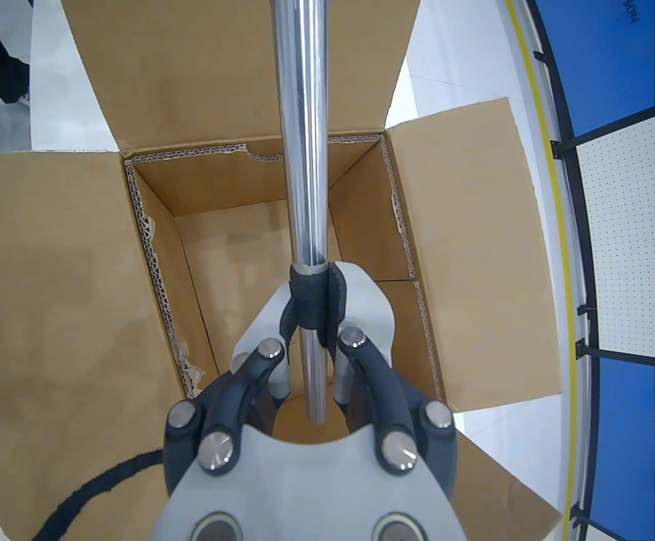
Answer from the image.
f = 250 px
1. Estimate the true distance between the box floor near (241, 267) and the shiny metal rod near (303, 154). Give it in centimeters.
27.5 cm
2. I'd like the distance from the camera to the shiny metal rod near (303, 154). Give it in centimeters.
8.6 cm
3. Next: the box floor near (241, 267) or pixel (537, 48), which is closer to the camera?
The box floor near (241, 267)
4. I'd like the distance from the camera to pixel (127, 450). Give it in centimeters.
15.8 cm
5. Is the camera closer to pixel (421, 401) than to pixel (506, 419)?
Yes
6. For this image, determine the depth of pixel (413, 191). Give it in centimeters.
24.4 cm
